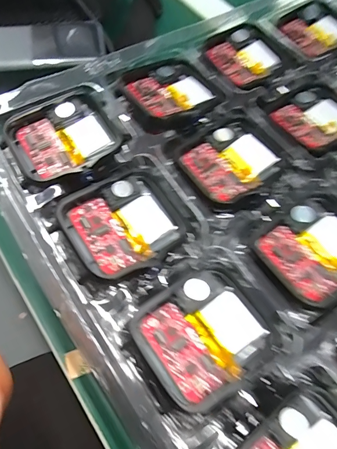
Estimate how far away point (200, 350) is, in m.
0.109
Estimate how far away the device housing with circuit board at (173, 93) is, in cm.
16.0
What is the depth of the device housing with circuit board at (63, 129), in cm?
14.4
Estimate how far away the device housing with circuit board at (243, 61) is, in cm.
18.1
